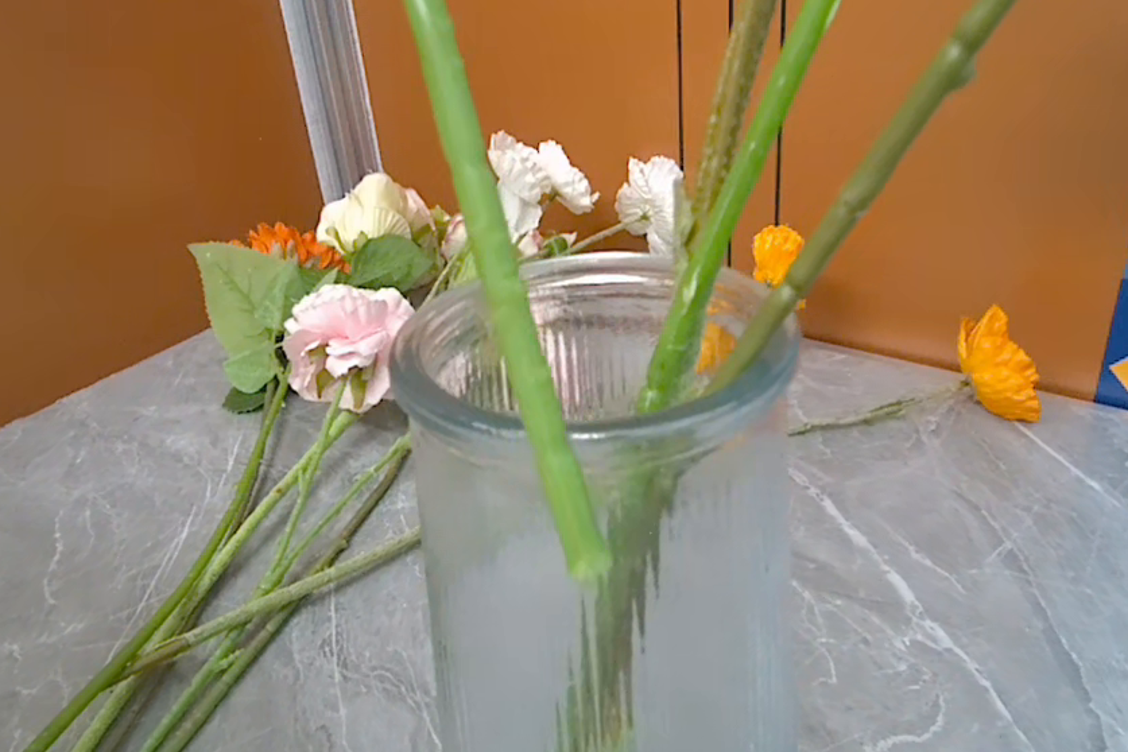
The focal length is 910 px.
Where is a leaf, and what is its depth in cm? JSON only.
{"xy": [255, 286], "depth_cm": 61.3}
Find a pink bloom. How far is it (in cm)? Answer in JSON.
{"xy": [345, 320], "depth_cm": 49.5}
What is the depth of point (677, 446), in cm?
12.7
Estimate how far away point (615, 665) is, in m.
0.146
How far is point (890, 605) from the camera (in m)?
0.380
